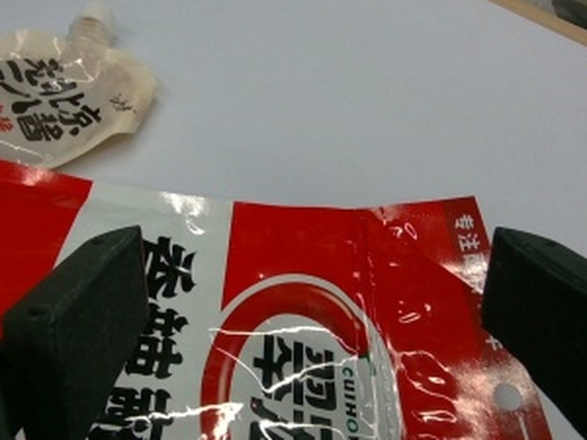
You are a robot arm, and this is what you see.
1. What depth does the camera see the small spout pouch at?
18.0 cm
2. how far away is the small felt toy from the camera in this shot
I don't see the small felt toy anywhere in the frame.
